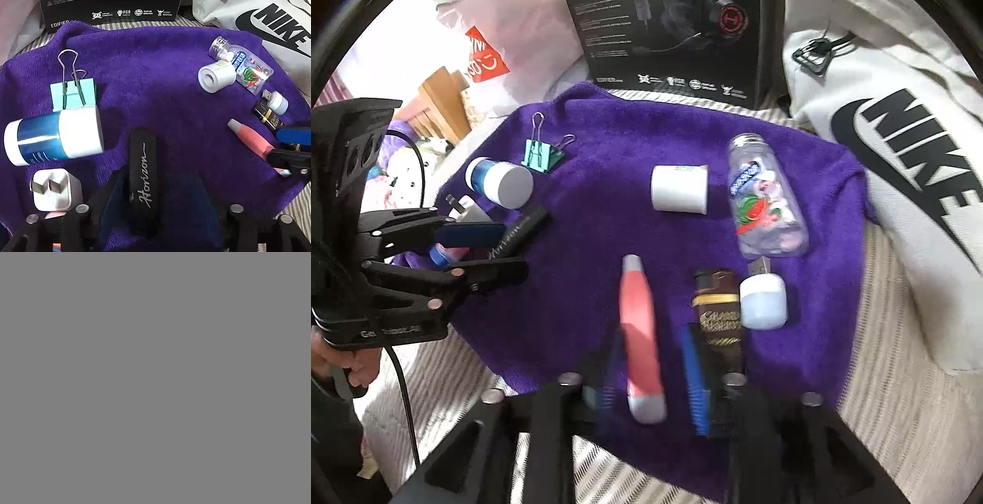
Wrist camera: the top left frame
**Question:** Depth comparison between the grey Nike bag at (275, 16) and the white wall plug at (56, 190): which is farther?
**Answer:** The grey Nike bag

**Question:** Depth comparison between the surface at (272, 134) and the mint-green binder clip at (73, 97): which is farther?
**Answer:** The surface at (272, 134)

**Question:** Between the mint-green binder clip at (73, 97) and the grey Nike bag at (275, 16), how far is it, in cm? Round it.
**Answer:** 28 centimetres

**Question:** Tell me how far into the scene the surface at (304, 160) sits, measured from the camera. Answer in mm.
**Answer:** 102 millimetres

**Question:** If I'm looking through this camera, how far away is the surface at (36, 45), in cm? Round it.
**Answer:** 19 centimetres

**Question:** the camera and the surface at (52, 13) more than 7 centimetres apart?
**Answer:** Yes

